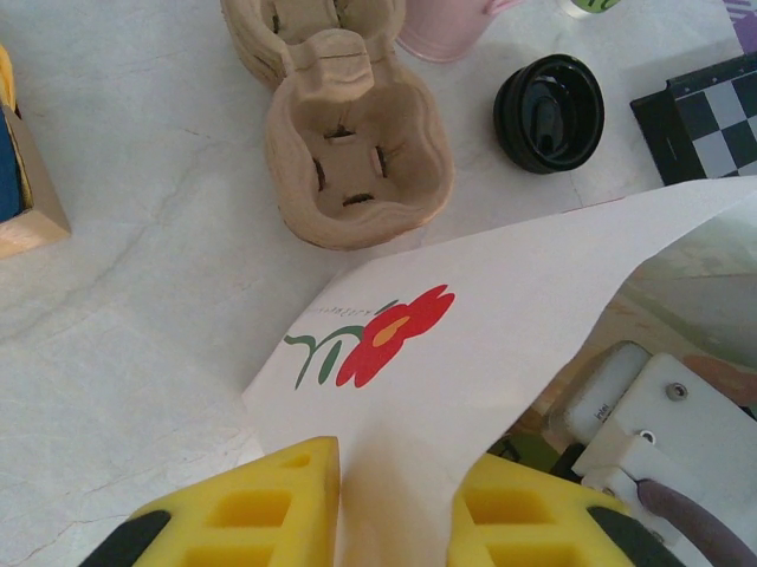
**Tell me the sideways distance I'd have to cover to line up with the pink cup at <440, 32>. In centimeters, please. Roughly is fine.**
right 5 centimeters

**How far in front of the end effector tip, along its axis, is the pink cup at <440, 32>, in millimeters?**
~337 millimeters

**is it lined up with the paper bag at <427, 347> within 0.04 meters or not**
yes

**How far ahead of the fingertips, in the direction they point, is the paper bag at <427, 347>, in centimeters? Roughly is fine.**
~2 centimeters

